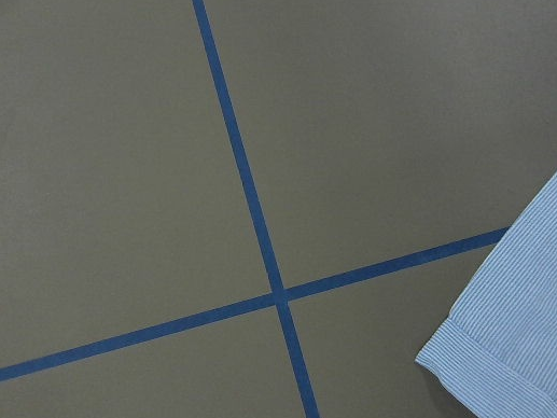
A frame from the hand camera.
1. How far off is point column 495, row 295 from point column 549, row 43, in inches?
9.1 in
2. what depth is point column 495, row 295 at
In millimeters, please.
398 mm
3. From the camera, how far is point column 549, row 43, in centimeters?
44.9 cm
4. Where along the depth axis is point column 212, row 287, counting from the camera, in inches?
16.1 in
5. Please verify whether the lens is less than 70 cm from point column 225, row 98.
yes
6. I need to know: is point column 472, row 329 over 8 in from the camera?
yes
